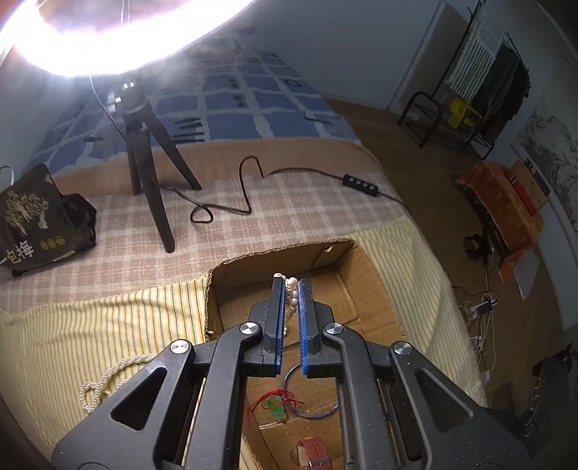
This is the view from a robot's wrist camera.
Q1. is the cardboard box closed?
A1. no, it's open

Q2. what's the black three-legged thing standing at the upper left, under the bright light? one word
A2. tripod

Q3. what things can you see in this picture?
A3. a bed with patterned covers, an open cardboard box with small items in it, a lit lamp on a stand, a dark bag, a black cable, a chair and the gripper's jaws.

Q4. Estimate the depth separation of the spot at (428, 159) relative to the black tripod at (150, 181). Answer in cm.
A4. 114.9

